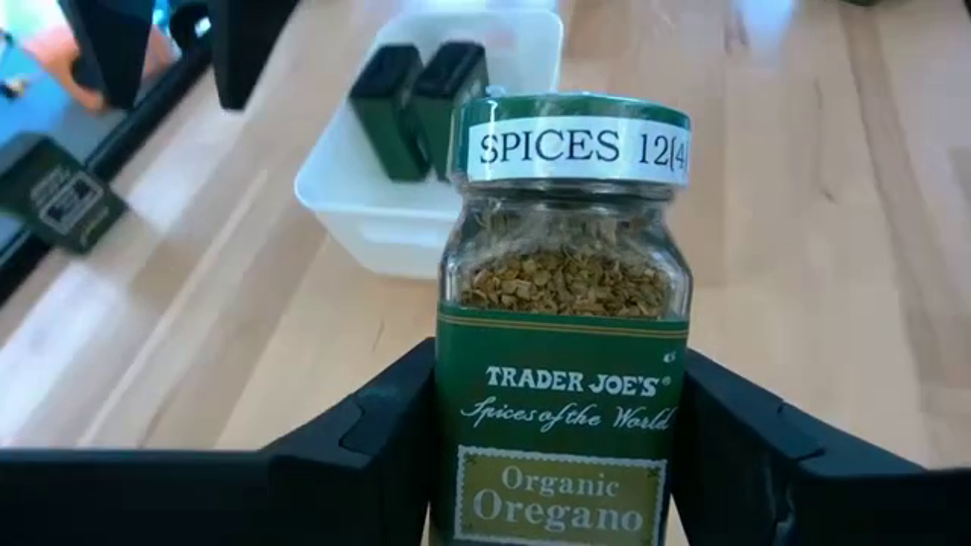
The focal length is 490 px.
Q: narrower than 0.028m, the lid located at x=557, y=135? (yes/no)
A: yes
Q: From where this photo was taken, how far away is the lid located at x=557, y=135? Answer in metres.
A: roughly 0.073m
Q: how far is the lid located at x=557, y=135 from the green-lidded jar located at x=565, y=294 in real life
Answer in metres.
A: roughly 0.024m
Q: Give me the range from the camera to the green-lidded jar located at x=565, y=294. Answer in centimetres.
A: roughly 7.5cm
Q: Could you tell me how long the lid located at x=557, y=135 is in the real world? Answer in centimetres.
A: roughly 3.9cm
